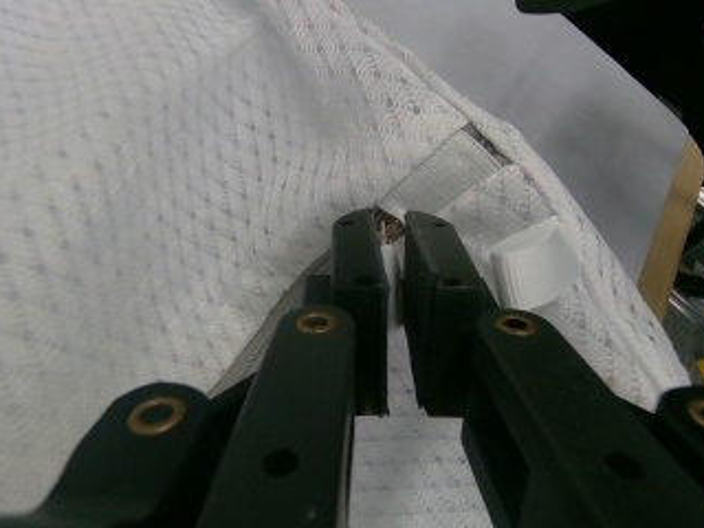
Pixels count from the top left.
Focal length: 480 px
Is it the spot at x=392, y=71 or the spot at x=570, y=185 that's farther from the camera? The spot at x=570, y=185
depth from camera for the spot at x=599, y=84 ~26.0 cm
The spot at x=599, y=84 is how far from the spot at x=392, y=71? ~18.1 cm
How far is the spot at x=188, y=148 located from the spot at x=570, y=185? ~16.6 cm
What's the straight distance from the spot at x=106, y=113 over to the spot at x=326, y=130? ~6.4 cm
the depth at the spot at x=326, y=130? ~14.6 cm
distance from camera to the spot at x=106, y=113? ~13.9 cm
